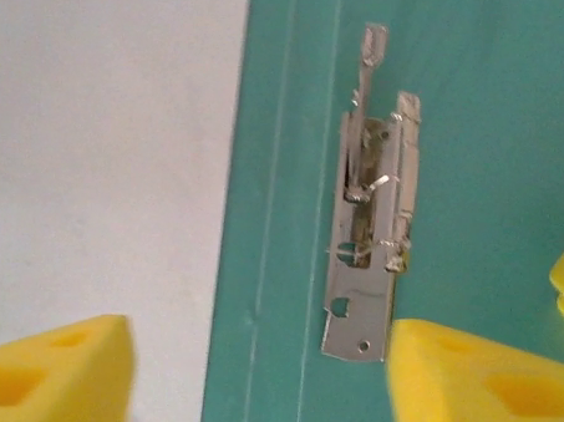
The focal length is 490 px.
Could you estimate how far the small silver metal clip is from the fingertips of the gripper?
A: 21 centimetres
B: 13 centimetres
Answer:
B
